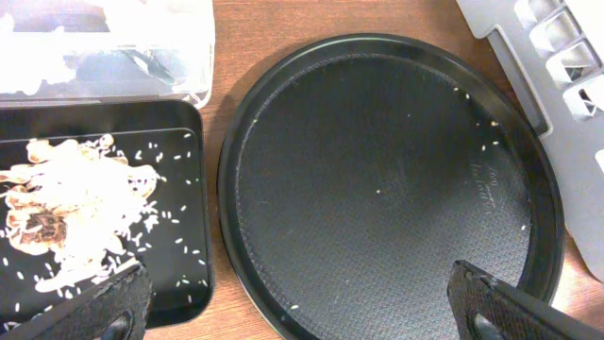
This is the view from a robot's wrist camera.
By my estimate, the spot at pixel (356,307) is 28.4 centimetres from the camera.
The camera is separated from the spot at pixel (28,93) by 28.5 centimetres.
Seen from the camera, the spot at pixel (308,298) lies at a depth of 27.9 centimetres.
The distance between the lens and the spot at pixel (528,266) is 31.9 centimetres.
The distance between the lens and the spot at pixel (256,214) is 29.4 centimetres.
The spot at pixel (409,46) sits 36.8 centimetres from the camera.
The spot at pixel (528,266) lies at a distance from the spot at pixel (256,214) of about 28.9 centimetres.
